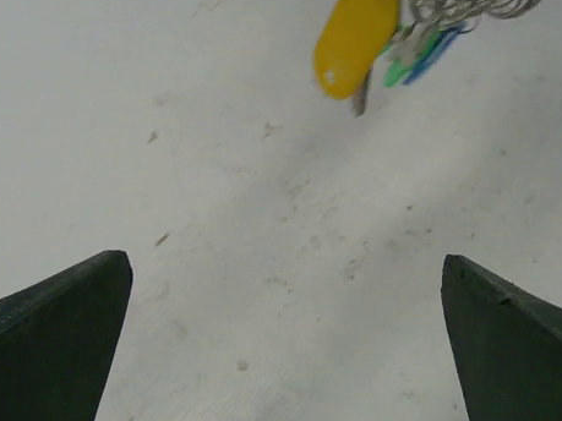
distant one of the surface at (x=109, y=192), the surface at (x=59, y=333):
The surface at (x=109, y=192).
the surface at (x=378, y=230) z distance from camera:
39.0 cm.
measured distance the surface at (x=10, y=103) to the surface at (x=109, y=192):
13.3 cm.
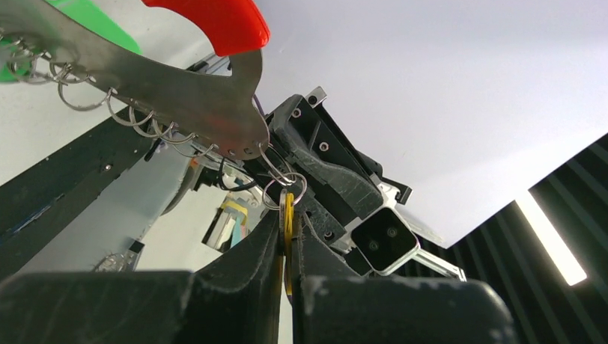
distant one of the surface at (x=511, y=230), the surface at (x=170, y=43):
The surface at (x=511, y=230).
the surface at (x=516, y=95) z distance from camera:
79.8 cm.
measured distance the surface at (x=511, y=230) to the surface at (x=144, y=35):
277.5 cm.
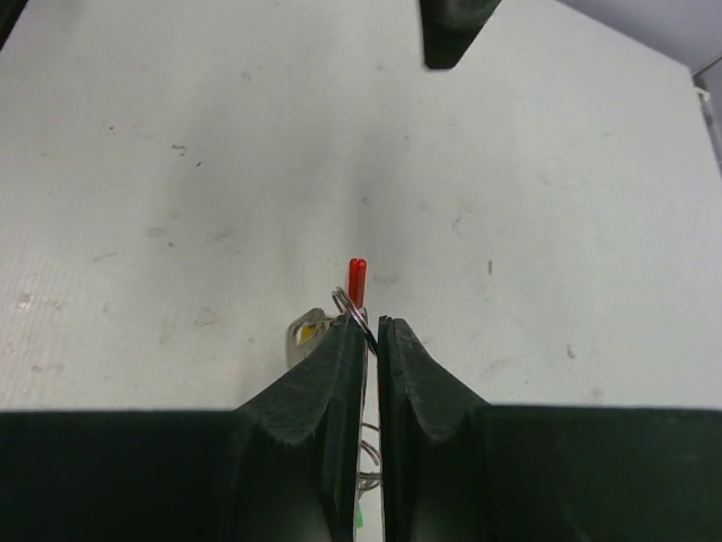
the surface at (x=287, y=49) z distance from camera:
38.6 cm.
measured distance the surface at (x=150, y=379) to the surface at (x=287, y=49):
26.9 cm.
